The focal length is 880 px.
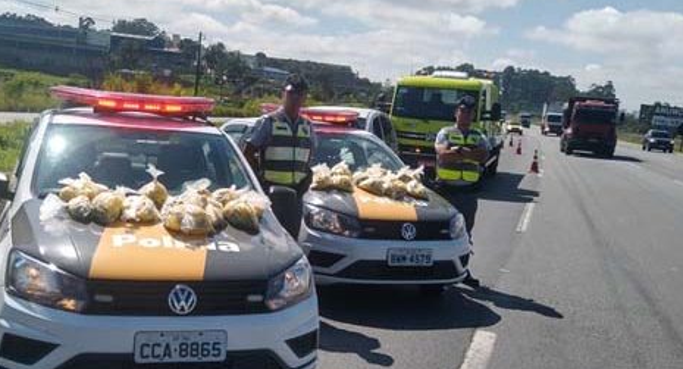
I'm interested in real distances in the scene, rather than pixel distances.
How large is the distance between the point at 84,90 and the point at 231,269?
260 centimetres

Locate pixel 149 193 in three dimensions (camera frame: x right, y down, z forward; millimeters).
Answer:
(-1131, 51, 5110)

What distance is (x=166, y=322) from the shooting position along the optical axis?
4.08 meters

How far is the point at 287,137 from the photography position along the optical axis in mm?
7396

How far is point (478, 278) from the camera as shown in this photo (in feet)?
30.3

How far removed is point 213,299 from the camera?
4227 millimetres

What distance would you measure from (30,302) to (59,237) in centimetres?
43

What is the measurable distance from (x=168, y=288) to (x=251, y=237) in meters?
0.85

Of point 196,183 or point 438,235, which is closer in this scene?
point 196,183

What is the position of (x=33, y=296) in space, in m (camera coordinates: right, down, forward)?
(-1.47, 0.53, 4.11)

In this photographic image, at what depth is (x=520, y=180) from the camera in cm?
2460

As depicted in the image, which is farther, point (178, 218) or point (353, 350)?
point (353, 350)

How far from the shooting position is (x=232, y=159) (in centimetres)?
609

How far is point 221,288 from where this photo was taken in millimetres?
4249

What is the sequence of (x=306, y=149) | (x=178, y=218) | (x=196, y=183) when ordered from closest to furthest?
(x=178, y=218)
(x=196, y=183)
(x=306, y=149)

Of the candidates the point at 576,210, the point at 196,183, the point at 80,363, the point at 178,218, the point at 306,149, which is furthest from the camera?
the point at 576,210

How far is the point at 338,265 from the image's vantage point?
7310 mm

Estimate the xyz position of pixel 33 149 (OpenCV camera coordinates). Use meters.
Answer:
(-1.98, -0.23, 5.56)

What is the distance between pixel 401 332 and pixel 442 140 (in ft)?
11.5

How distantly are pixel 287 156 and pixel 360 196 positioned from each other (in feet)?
3.00

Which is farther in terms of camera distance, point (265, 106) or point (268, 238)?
point (265, 106)

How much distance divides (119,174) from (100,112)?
2.23 ft

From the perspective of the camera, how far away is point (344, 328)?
22.1 ft
